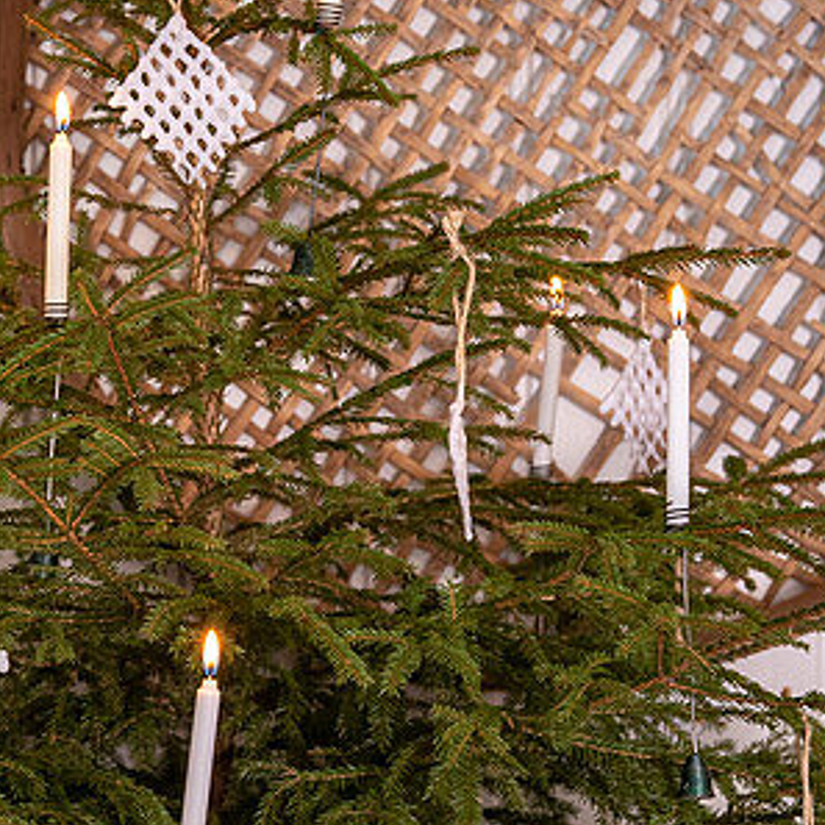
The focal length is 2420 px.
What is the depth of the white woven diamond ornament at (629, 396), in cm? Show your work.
Opposite edges: (640, 337), (640, 473)
Real span: about 7.2 cm
Span in pixels = 473 - 337 = 136 px
Distance = focal length * real span / span in pixels = 2420 * 7.2 / 136 = 128.1 cm
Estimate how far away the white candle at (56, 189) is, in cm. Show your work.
Opposite edges: (63, 88), (56, 318)
Real span: about 10.6 cm
Span in pixels = sqrt((63 - 56)^2 + (318 - 88)^2) = 230 px
Distance = focal length * real span / span in pixels = 2420 * 10.6 / 230 = 111.5 cm
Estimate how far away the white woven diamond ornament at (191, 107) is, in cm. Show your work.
Opposite edges: (141, 53), (236, 139)
Real span: about 6.3 cm
Span in pixels = sqrt((236 - 141)^2 + (139 - 53)^2) = 128 px
Distance = focal length * real span / span in pixels = 2420 * 6.3 / 128 = 119.1 cm
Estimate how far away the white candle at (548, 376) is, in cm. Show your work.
Opposite edges: (559, 278), (541, 476)
Real span: about 12.0 cm
Span in pixels = sqrt((559 - 541)^2 + (476 - 278)^2) = 199 px
Distance = focal length * real span / span in pixels = 2420 * 12.0 / 199 = 145.9 cm
